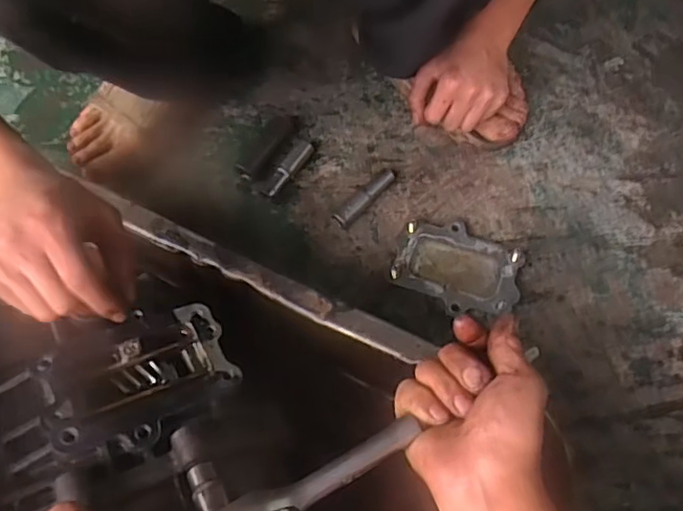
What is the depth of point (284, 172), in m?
0.640
